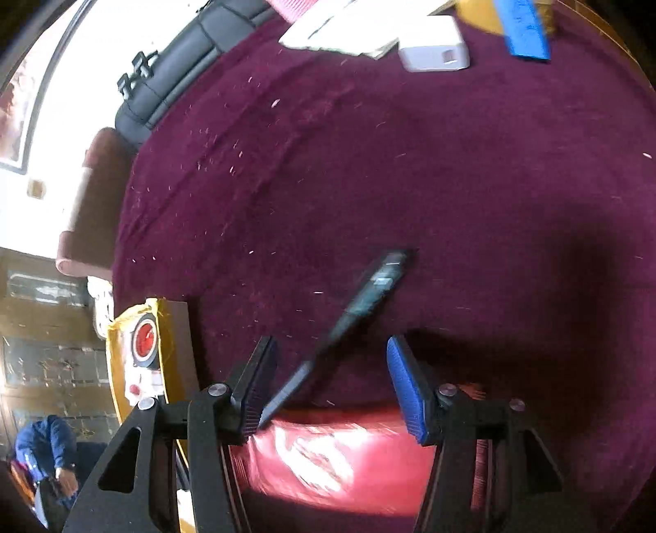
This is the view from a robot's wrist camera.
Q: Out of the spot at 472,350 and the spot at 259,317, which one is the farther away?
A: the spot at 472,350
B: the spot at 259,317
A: B: the spot at 259,317
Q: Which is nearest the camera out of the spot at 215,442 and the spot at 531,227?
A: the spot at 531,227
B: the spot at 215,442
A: B: the spot at 215,442
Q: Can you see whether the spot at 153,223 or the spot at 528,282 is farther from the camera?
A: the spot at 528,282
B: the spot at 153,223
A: B: the spot at 153,223
